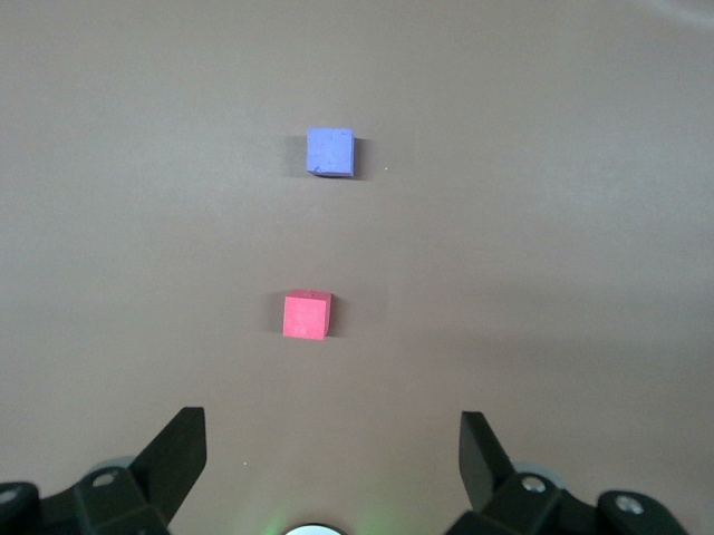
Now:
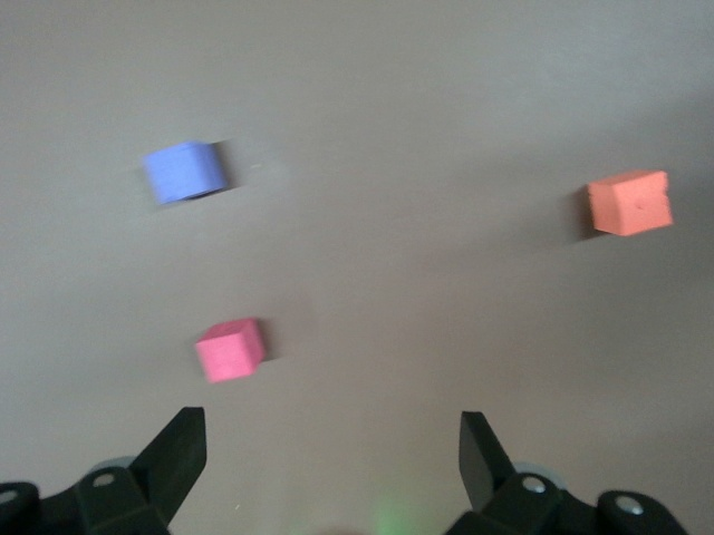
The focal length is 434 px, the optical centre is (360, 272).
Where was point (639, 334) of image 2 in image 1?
[650, 414]
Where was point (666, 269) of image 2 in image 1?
[688, 365]
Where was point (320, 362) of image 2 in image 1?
[374, 352]
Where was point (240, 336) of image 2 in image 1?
[324, 303]
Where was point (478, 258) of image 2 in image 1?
[538, 304]
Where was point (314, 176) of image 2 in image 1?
[429, 193]
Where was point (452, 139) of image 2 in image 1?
[550, 201]
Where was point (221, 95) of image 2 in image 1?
[379, 103]
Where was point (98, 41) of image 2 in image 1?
[298, 29]
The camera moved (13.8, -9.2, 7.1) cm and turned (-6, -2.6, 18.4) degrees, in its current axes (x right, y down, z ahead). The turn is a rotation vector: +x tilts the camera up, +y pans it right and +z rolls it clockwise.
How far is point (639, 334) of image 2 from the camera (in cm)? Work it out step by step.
Match in image 1: (650, 414)
Lens distortion: small
Corrected for the turn = (650, 414) rotated by (6, 2.6, -18.4) degrees = (697, 268)
Shift in y = 268 - 334 = -66 px
Pixels from centre = 268 - 272 = -4 px
Depth = (focal length · move down - pixels from centre · move ahead) / shift = (434 · (-9.2) - (-4) · 7.1) / (-66) = (-3992.8 - (-28.4)) / (-66) = -3964.4 / (-66) = 60.1 cm
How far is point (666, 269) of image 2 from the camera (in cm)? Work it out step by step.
Match in image 1: (688, 365)
Lens distortion: small
Corrected for the turn = (688, 365) rotated by (6, 2.6, -18.4) degrees = (724, 207)
Shift in y = 207 - 269 = -62 px
Pixels from centre = 207 - 272 = -65 px
Depth = (focal length · move down - pixels from centre · move ahead) / shift = (434 · (-9.2) - (-65) · 7.1) / (-62) = (-3992.8 - (-461.5)) / (-62) = -3531.3 / (-62) = 57.0 cm
